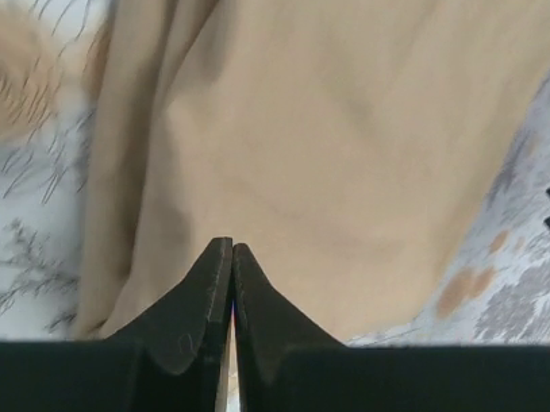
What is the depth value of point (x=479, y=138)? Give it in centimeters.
27.3 cm

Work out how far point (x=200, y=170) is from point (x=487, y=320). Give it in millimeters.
408 mm

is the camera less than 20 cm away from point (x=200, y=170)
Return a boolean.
True

